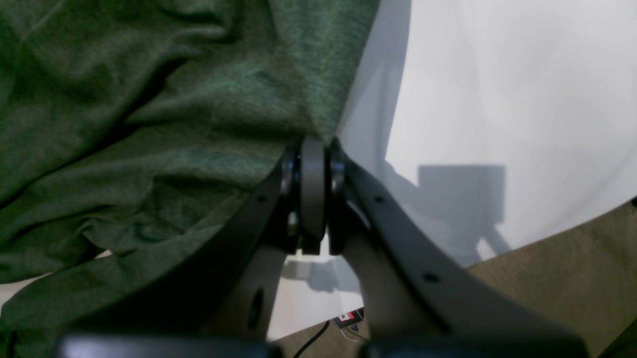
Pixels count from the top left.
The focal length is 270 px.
Find the distance between point x=608, y=261 and the camera. -> 78.0 cm
Give an estimate of the distance between point x=487, y=238 and point x=219, y=93. -> 17.0 cm
how far away is point x=529, y=181 from the camera in this shot -> 14.6 cm
